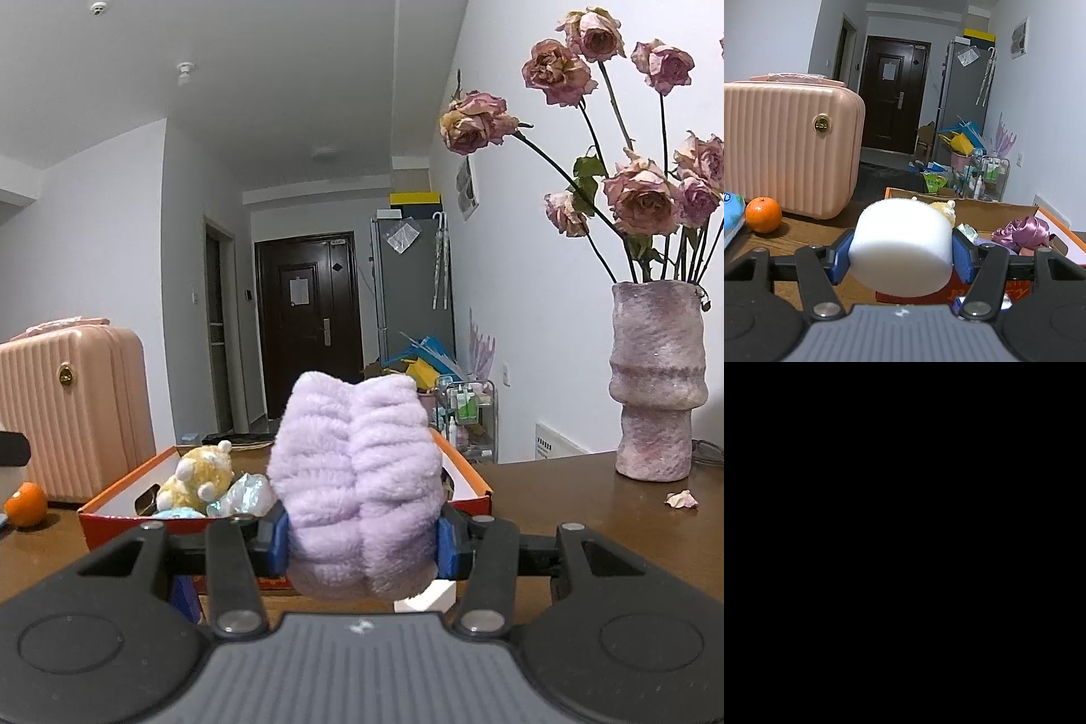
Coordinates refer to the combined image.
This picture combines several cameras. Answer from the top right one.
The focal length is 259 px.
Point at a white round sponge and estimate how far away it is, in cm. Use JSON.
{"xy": [903, 246], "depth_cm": 11.6}
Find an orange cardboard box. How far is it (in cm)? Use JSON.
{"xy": [1080, 253], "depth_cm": 33.2}
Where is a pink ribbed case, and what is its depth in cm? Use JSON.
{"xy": [784, 148], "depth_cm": 39.8}
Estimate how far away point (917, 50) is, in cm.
431.9
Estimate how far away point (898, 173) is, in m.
1.248
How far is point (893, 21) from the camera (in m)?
4.160
